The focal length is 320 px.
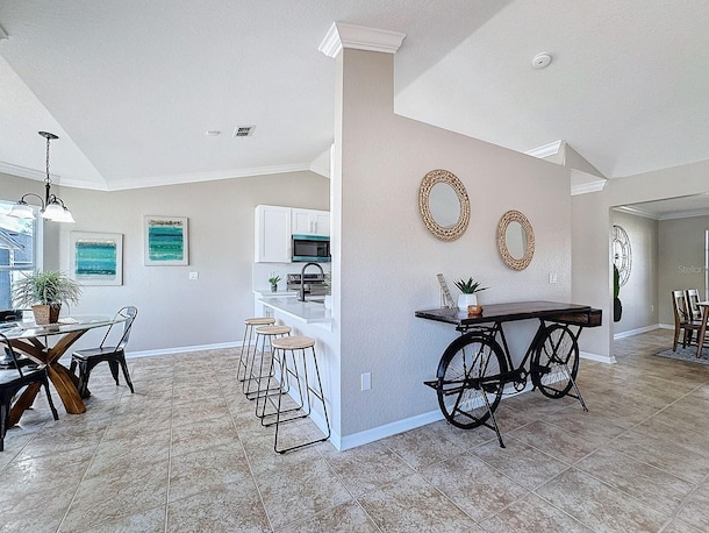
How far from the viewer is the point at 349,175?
226 cm

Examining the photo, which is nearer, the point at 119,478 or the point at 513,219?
the point at 119,478

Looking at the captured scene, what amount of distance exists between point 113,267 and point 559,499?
533cm

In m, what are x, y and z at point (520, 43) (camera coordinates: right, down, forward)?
(1.38, -1.86, 2.70)

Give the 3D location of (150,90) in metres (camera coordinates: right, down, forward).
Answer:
(-1.56, -1.35, 2.42)

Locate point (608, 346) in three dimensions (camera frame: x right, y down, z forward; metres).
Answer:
(3.52, 1.10, 4.46)

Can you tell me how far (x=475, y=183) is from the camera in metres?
2.96

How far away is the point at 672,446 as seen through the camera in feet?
7.59

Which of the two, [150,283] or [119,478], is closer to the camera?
[119,478]

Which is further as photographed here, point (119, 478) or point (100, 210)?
point (100, 210)

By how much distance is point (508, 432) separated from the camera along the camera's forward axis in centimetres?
248

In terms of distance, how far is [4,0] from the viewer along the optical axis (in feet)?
5.14

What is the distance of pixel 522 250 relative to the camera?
3331mm

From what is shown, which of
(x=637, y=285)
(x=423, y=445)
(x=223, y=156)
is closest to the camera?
(x=423, y=445)

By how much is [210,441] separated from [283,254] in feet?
10.6

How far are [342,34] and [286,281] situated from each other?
151 inches

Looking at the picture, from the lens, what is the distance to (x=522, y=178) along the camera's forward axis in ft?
10.9

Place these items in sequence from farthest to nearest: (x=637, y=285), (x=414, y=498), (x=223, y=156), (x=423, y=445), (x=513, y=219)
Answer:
(x=637, y=285) > (x=223, y=156) > (x=513, y=219) > (x=423, y=445) > (x=414, y=498)

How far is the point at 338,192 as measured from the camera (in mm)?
2262

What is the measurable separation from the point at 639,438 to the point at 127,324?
4624mm

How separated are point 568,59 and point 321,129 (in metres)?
2.50

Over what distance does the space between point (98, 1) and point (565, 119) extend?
13.6ft

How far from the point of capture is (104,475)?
192 centimetres
